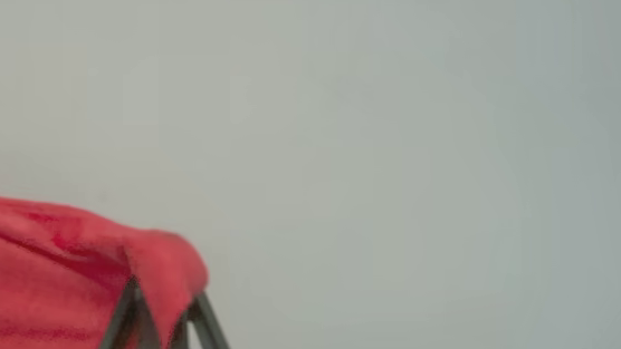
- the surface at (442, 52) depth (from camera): 0.359 m
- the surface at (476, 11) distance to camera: 0.360 m
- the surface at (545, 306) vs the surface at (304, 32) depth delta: 0.066 m
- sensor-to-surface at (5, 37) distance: 0.290 m
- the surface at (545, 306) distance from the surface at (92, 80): 0.326 m
